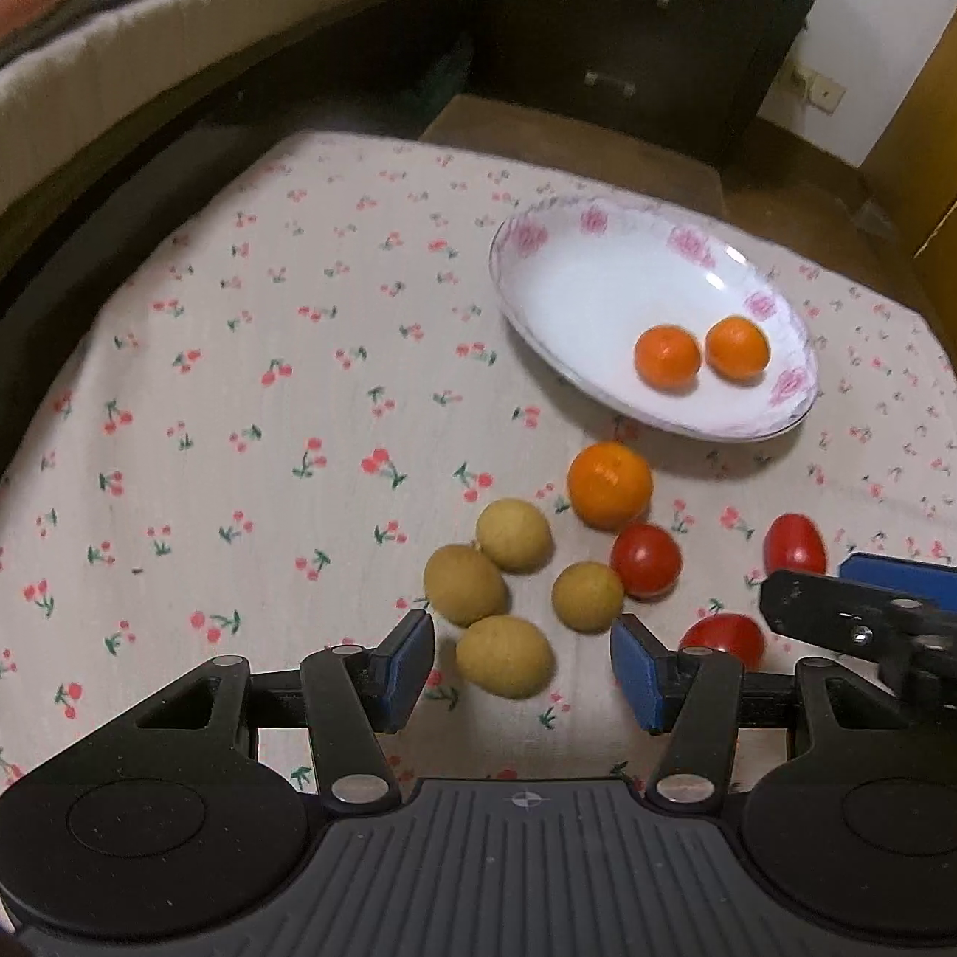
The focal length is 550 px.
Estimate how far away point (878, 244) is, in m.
1.017
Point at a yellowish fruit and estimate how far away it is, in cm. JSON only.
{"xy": [505, 654], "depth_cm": 16.9}
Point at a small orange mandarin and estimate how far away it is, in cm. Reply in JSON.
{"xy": [611, 484], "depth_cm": 20.8}
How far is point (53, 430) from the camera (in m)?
0.176
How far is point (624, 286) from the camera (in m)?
0.299
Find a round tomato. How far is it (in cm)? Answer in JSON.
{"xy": [644, 558], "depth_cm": 20.0}
